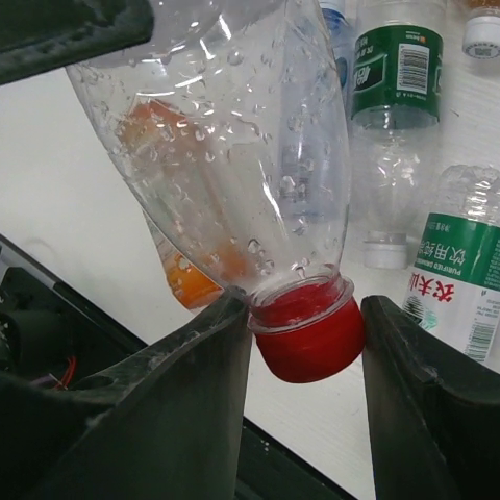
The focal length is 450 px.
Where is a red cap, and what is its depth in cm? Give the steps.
Location: (306, 351)
Endpoints: (260, 349), (361, 316)
Span in pixels = sqrt((361 - 260)^2 + (349 - 316)^2) = 106 px
True span: about 2.9 cm
Depth = focal length * true span / span in pixels = 450 * 2.9 / 106 = 12.3 cm
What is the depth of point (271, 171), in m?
0.116
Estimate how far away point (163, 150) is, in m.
0.109
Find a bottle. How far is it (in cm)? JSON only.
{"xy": [478, 218], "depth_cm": 27.4}
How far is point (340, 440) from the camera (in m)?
0.359
